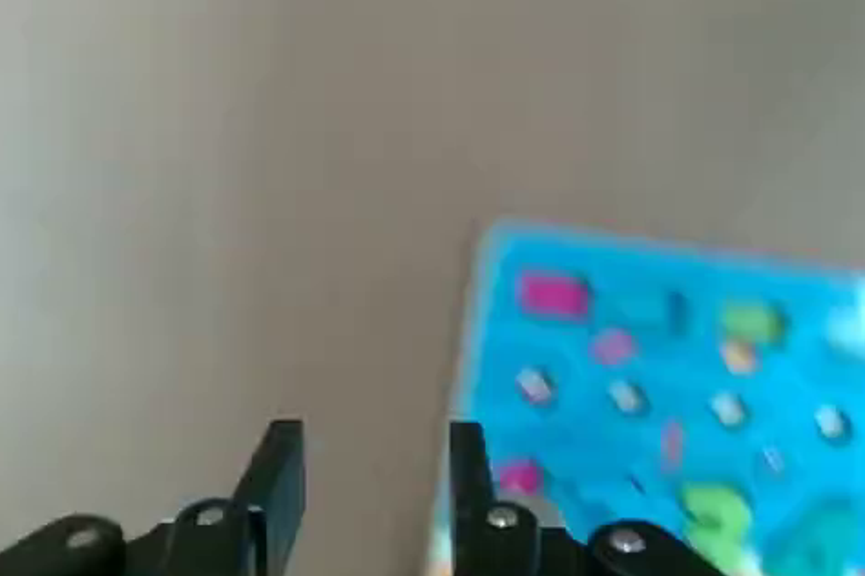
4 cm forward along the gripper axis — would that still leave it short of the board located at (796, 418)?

yep

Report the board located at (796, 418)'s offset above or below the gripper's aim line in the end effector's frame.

down by 3.0 cm

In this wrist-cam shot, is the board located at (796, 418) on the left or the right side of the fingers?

right

